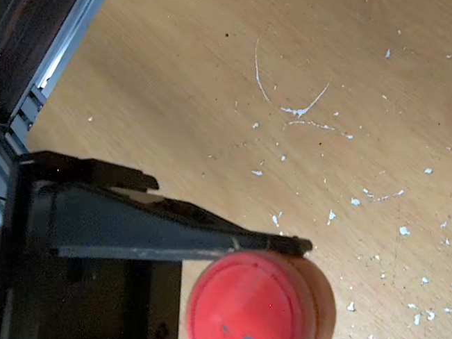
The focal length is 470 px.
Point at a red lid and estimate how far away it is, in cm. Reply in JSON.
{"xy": [248, 308], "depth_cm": 11.6}
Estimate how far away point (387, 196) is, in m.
0.41
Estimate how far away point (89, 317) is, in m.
0.16
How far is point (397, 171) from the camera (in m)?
0.41
